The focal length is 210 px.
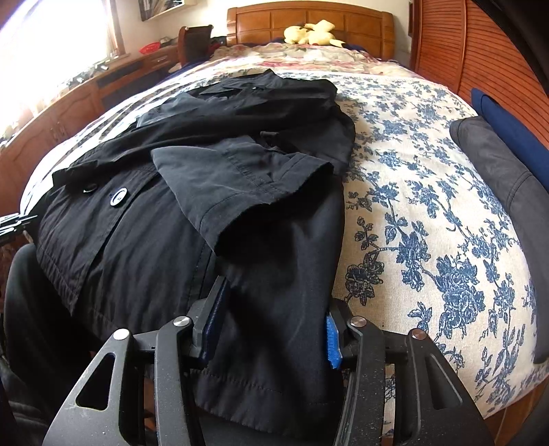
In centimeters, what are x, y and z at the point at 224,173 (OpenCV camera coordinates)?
(-3.6, -4.5, 16.9)

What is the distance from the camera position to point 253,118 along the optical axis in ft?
0.835

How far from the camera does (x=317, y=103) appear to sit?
0.266m

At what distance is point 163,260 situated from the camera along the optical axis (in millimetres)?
133

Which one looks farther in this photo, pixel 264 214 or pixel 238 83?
pixel 238 83

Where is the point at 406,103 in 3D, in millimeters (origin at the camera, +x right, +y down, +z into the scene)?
(338, -305, 371)

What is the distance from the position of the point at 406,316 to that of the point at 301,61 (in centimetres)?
123.9

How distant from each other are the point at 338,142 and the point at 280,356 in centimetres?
23.9

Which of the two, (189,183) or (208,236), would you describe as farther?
(189,183)

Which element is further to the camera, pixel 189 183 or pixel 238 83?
pixel 238 83

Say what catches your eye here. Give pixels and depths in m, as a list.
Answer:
- coat (178,219): 0.153 m

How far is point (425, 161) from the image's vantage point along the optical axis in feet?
0.733

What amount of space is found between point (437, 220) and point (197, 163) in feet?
0.769

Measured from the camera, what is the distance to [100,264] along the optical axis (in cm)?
13.9

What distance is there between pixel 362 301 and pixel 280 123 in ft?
0.784

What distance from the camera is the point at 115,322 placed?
0.364 ft

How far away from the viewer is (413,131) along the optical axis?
0.286 m

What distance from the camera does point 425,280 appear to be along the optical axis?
115 mm
